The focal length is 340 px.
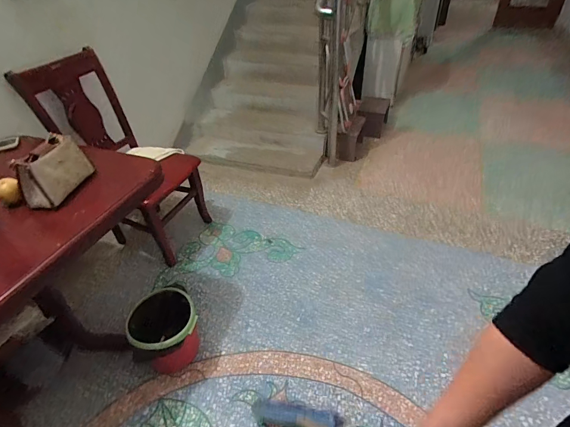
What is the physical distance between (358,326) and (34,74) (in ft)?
5.495

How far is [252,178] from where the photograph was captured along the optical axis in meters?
2.325

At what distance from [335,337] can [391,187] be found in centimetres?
119.9

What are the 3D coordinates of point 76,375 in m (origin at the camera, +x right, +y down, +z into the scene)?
(-0.787, 0.611, 1.286)

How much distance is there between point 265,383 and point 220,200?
1166 millimetres

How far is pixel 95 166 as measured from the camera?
3.568 ft

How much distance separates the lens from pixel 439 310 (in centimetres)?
151.3

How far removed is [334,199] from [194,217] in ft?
2.799

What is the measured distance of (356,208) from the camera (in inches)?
81.93

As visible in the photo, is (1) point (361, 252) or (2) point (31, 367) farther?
(1) point (361, 252)

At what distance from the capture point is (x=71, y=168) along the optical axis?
1.009 m

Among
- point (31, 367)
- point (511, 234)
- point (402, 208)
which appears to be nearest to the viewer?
point (31, 367)

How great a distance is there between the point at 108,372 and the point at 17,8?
1.498m

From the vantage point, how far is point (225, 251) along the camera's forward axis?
184.3 cm

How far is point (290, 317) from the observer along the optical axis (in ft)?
4.981

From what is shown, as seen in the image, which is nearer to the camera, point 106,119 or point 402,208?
point 106,119

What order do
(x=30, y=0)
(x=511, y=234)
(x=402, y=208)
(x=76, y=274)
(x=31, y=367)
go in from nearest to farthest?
(x=31, y=367), (x=30, y=0), (x=76, y=274), (x=511, y=234), (x=402, y=208)

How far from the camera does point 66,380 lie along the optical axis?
49.75 inches

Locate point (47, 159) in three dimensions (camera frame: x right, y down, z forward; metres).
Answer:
(-0.661, -0.149, 0.944)

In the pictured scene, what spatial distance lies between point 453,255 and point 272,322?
1.001 meters

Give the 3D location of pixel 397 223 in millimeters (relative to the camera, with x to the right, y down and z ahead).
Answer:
(643, 58, 1969)

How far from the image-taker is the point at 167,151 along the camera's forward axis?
1734mm

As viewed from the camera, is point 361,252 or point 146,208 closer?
point 146,208
